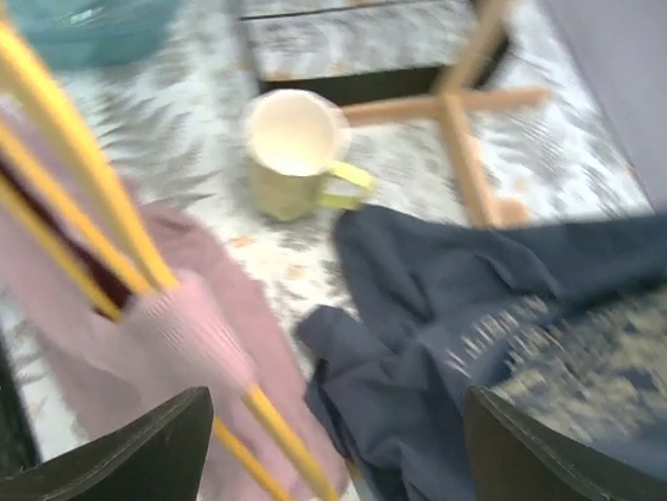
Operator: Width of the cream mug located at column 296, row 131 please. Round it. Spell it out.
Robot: nine centimetres
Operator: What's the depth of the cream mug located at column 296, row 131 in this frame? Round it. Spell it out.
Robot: forty-seven centimetres
